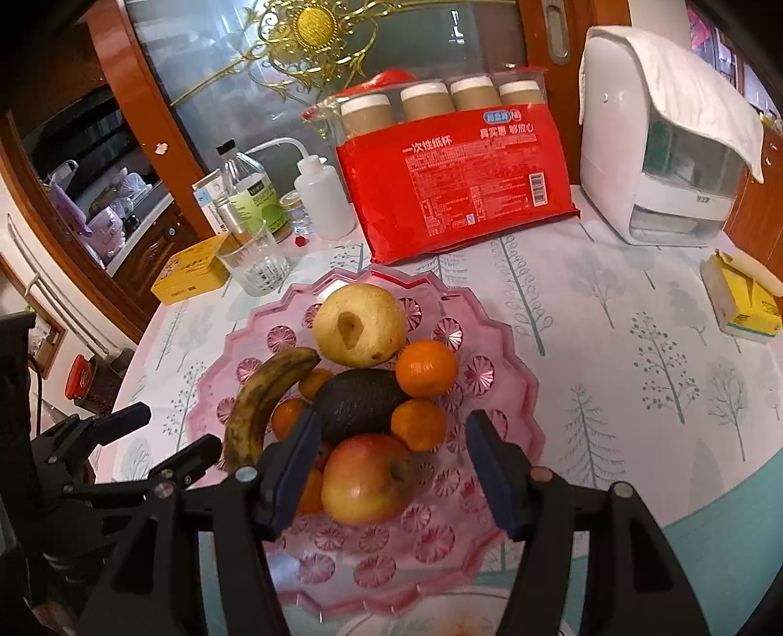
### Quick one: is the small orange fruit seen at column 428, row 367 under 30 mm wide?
No.

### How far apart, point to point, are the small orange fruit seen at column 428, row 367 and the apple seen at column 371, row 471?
~80 mm.

